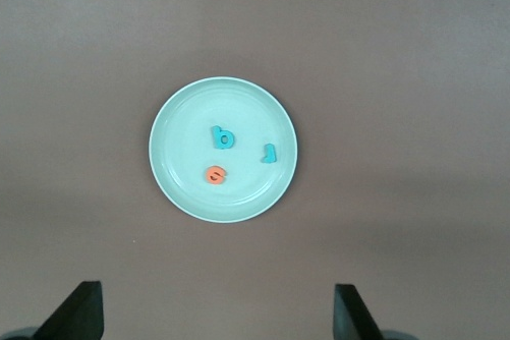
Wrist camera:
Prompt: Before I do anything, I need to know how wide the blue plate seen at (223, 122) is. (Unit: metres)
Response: 0.197

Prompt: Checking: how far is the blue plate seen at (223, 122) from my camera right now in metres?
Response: 0.540

